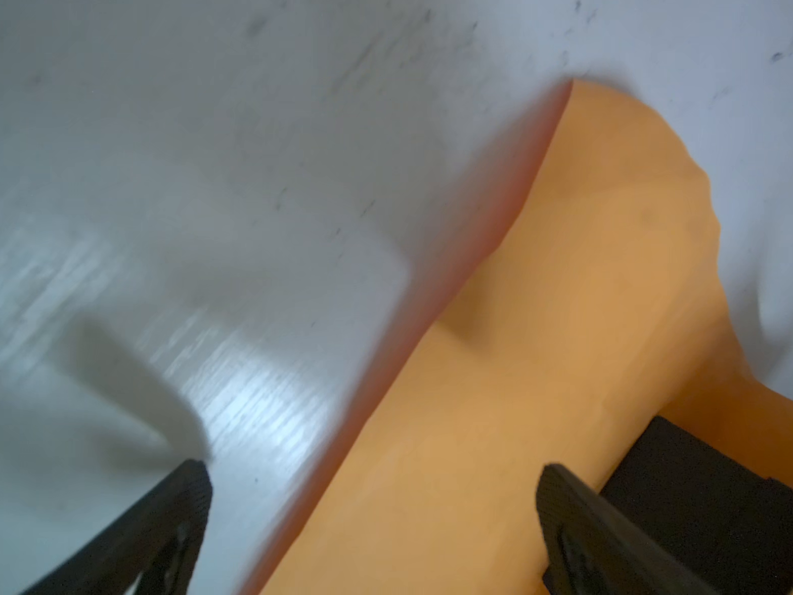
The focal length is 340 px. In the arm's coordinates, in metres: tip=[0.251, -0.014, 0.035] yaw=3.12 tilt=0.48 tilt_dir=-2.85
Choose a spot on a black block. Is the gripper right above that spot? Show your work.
Black block: pixel (709, 498)
Where the gripper would land: (338, 417)
Offset right in the image ≈ 0.192 m
Offset up in the image ≈ -0.082 m
Image right, in the arm's axes = (cos(yaw), sin(yaw)) = (cos(3.12), sin(3.12)) = (-1.000, 0.022)
Image up, in the arm's axes = (-sin(yaw), cos(yaw)) = (-0.022, -1.000)
Move = offset right · image right + offset up · image up = 0.192 · (-1.000, 0.022) + (-0.082) · (-0.022, -1.000) = (-0.190, 0.086) m
New position = tip + move = (0.251, -0.014) + (-0.190, 0.086) = (0.061, 0.072) m
Length of the move = √((-0.190)² + 0.086²) = 0.209 m
Lined up (within 0.02 m)? 0.209 ≥ 0.02, so no
